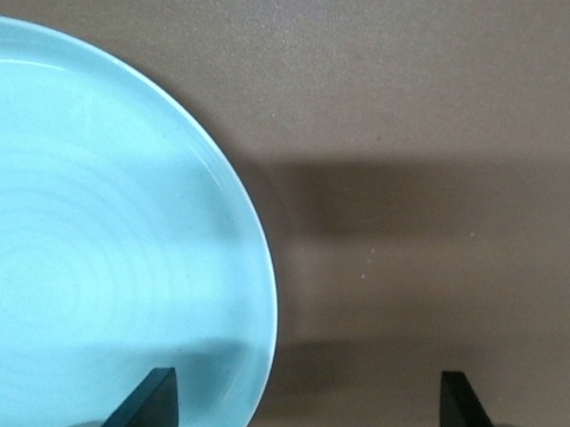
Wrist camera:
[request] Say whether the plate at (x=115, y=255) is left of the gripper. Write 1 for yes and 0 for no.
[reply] 1
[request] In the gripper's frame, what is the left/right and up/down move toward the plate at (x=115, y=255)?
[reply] The gripper should go 7.3 cm left and 4.4 cm up.
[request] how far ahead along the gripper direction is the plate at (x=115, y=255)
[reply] It's 1.1 cm.
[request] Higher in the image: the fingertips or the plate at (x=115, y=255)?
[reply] The plate at (x=115, y=255) is higher in the image.
